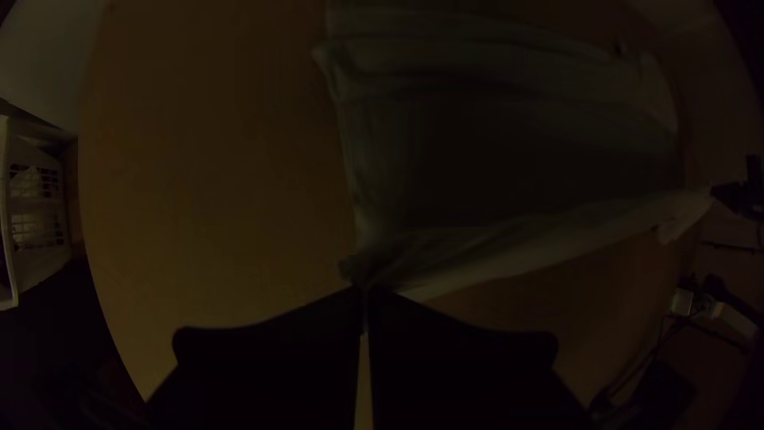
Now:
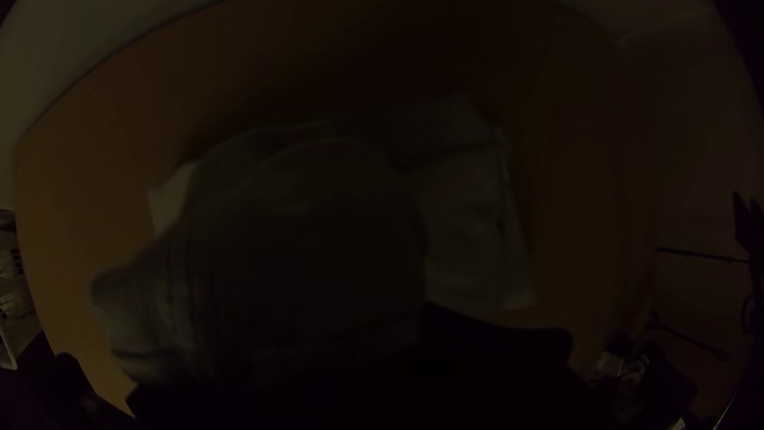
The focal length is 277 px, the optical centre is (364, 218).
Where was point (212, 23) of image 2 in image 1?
out of view
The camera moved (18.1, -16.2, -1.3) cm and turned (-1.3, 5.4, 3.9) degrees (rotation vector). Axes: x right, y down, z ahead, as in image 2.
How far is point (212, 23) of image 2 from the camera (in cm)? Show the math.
Same point in image 1: out of view, so can't triangulate
Depth by eye ≈ 20.9 cm
